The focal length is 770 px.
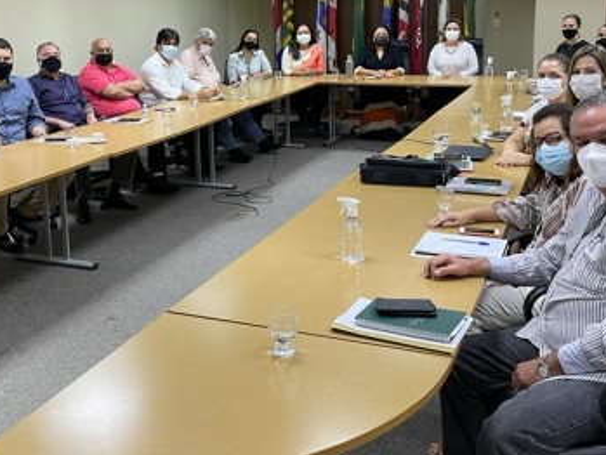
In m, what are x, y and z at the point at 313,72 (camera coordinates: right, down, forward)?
(0.12, -1.74, 8.47)

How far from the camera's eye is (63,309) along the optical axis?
3.77 metres

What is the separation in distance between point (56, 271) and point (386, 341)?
115 inches

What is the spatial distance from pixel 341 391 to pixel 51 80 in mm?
4728

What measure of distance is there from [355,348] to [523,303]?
3.01 feet

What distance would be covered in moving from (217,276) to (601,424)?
1087mm

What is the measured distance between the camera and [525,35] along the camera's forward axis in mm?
10314

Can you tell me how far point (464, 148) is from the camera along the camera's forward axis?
4.14 m

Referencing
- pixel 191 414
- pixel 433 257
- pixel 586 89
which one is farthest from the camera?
pixel 586 89

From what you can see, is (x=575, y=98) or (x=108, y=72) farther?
(x=108, y=72)

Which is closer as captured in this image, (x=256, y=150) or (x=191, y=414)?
(x=191, y=414)

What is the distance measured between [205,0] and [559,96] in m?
6.81

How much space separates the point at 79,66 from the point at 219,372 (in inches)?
266

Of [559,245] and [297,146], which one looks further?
[297,146]

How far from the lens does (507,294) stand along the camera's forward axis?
8.49ft

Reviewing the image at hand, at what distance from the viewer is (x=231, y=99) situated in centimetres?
654

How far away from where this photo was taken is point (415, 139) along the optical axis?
4617mm

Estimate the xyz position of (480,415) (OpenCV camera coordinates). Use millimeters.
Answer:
(479, 509, 2180)

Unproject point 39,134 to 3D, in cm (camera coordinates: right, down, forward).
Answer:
(-178, -62, 501)

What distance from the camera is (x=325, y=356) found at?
1786mm

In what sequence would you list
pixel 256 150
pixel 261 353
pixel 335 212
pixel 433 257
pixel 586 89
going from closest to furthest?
pixel 261 353
pixel 433 257
pixel 335 212
pixel 586 89
pixel 256 150

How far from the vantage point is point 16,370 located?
3.14m

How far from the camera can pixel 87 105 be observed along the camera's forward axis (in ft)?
19.3
